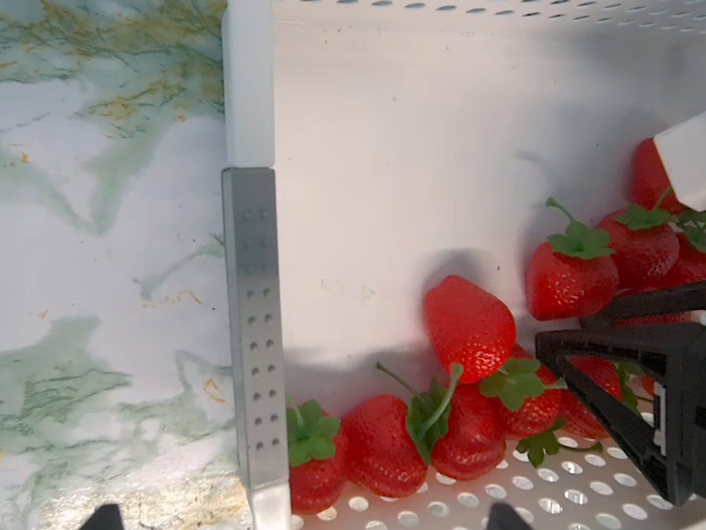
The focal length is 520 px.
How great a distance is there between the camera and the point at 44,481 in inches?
7.42

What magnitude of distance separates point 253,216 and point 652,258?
0.739 feet

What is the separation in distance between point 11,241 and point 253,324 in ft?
0.349

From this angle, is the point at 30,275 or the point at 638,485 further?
the point at 638,485

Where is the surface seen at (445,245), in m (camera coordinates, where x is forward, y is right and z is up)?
(0.258, 0.044, 0.010)

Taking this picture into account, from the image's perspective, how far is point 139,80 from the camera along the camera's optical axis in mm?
183

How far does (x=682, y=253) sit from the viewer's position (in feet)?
0.932

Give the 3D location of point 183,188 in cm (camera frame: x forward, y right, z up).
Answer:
(19.7, -6.8, 2.9)

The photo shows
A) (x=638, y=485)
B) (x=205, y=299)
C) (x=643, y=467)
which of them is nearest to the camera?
(x=205, y=299)

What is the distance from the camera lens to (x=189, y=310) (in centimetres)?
20.5

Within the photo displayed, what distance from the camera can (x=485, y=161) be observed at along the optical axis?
0.261 m

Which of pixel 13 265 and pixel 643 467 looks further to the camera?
pixel 643 467

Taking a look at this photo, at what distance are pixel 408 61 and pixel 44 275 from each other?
0.173 metres

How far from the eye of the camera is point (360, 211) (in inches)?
9.21

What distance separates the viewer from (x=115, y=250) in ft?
0.618

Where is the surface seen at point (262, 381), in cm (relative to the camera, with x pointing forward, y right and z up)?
(13.5, -2.4, -2.8)

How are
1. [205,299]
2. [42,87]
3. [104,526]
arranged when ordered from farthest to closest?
[205,299]
[42,87]
[104,526]

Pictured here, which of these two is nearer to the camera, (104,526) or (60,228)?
(104,526)

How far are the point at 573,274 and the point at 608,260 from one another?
19 mm

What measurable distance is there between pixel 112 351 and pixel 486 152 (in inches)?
7.52

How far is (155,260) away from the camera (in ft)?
0.644

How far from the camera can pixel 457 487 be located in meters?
0.242

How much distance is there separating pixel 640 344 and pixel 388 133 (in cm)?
13.0
